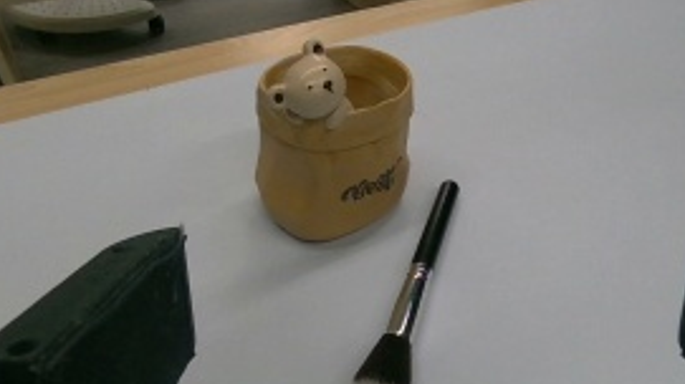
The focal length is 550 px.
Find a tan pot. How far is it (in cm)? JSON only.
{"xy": [337, 155], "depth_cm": 26.0}
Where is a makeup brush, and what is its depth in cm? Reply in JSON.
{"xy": [408, 296], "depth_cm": 25.8}
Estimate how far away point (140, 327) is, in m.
0.08
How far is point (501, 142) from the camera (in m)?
0.37
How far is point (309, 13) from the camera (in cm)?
199.6
